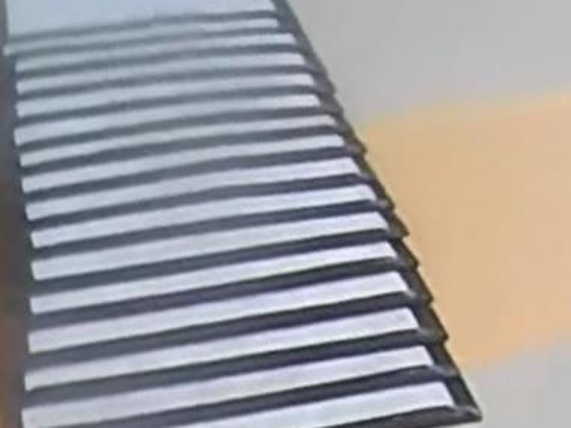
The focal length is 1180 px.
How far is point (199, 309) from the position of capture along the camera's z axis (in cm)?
46.7

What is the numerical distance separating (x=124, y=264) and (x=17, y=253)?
0.048 meters

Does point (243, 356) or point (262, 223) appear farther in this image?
point (262, 223)

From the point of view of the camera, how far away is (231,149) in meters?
0.551

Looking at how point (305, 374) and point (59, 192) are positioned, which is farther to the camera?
point (59, 192)

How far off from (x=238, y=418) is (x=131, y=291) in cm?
8.2

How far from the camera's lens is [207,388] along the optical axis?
43.7cm

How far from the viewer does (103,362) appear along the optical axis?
441 mm

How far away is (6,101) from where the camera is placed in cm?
59.2

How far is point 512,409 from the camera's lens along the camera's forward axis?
431 millimetres

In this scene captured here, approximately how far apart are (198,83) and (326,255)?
0.481 feet

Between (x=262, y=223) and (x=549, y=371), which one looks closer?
(x=549, y=371)

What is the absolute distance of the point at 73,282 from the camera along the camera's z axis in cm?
48.0

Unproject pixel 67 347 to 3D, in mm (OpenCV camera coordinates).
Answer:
(-84, 51, 447)

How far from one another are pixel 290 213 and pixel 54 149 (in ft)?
0.414

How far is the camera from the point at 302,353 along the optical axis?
0.454m

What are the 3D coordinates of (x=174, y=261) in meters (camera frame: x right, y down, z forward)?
(-0.046, 0.020, 0.487)

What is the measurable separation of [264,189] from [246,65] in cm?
11.2

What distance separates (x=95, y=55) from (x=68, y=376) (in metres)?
0.245

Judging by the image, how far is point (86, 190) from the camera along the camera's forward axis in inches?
20.92

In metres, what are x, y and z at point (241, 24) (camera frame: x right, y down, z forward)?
(-0.025, -0.104, 0.655)
